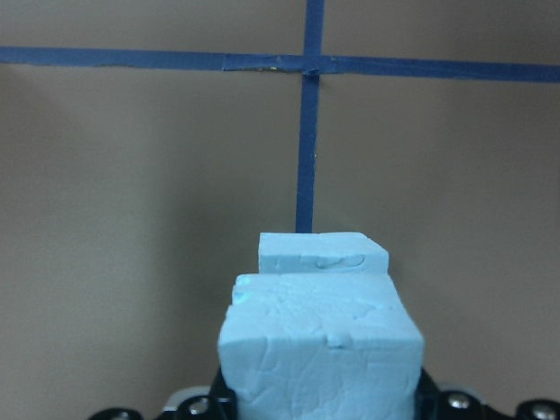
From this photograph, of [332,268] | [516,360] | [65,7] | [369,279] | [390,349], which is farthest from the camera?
[516,360]

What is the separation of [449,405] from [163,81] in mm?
211

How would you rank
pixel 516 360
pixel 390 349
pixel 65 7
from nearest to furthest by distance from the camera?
pixel 390 349 → pixel 65 7 → pixel 516 360

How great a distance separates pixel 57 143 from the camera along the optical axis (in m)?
0.241

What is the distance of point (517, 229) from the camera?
0.825 ft

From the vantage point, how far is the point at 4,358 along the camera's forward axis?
0.839 ft

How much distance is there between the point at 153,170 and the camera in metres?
0.244

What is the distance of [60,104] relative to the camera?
23.9cm

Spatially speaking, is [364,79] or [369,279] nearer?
[369,279]

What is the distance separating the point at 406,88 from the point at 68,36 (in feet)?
0.635

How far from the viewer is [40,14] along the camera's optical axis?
0.765ft

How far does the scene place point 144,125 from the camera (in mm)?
241

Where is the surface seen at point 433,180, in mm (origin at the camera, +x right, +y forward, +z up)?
(91, 247, 17)

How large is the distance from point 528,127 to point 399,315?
178 millimetres

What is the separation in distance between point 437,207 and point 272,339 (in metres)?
0.167

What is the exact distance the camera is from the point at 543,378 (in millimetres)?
263

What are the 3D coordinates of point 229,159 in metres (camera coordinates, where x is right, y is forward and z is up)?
(-0.029, 0.244, 0.030)

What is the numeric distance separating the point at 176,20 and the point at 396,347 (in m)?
0.207

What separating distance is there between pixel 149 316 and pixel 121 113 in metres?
0.122

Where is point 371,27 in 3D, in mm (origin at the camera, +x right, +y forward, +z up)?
(52, 237, 103)

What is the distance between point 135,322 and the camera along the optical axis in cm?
25.4

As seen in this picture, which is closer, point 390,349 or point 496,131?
point 390,349

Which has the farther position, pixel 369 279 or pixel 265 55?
pixel 265 55
